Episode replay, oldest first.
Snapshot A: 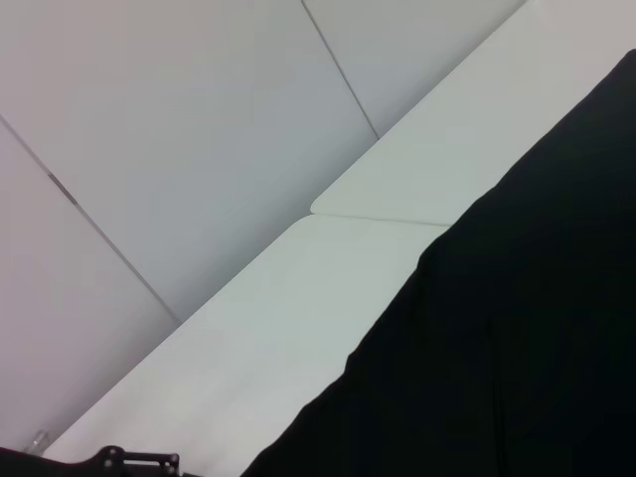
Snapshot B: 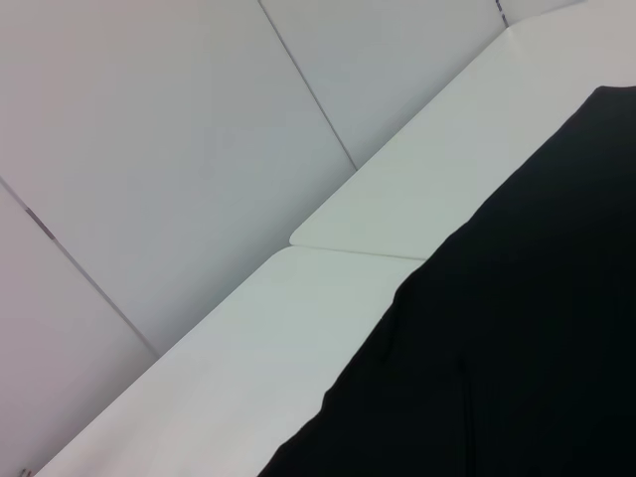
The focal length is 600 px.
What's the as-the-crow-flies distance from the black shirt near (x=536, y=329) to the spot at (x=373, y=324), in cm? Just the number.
15.8
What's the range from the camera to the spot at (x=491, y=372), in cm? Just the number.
42.0
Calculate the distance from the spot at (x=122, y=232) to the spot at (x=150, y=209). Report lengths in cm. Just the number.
4.5
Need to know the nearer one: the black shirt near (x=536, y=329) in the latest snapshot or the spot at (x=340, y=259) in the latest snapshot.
black shirt near (x=536, y=329) in the latest snapshot
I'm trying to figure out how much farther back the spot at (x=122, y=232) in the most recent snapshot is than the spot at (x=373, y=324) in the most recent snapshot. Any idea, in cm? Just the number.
21.0
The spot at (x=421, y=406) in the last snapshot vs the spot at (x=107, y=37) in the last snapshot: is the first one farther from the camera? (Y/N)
N
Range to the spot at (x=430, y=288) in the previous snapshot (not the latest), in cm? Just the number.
50.8
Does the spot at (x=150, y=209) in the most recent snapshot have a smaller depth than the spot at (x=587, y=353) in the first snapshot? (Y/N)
N
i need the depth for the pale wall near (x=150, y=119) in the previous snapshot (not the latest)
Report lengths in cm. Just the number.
74.5
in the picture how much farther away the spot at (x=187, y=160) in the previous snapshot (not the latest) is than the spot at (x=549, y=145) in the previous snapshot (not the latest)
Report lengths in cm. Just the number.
18.1
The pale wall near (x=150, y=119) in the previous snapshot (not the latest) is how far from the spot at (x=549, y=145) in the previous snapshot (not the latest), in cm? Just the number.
46.2
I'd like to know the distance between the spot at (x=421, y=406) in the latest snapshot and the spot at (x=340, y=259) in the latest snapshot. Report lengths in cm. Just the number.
28.0
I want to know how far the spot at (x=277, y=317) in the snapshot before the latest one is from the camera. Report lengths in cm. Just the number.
62.1
